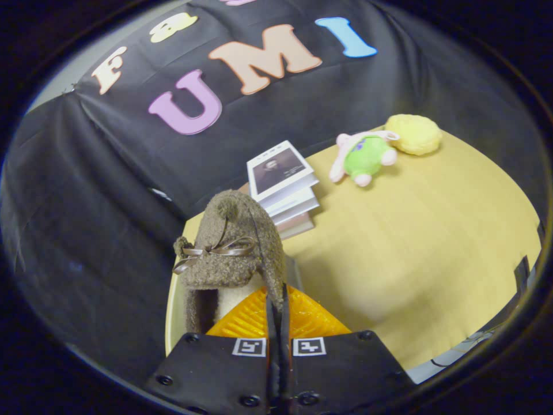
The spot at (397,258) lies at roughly 30.4 centimetres from the camera.
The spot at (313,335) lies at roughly 7.4 centimetres from the camera.
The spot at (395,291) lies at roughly 26.1 centimetres from the camera.
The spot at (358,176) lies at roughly 43.4 centimetres from the camera.
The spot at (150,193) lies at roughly 81.8 centimetres from the camera.
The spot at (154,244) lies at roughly 74.5 centimetres from the camera.
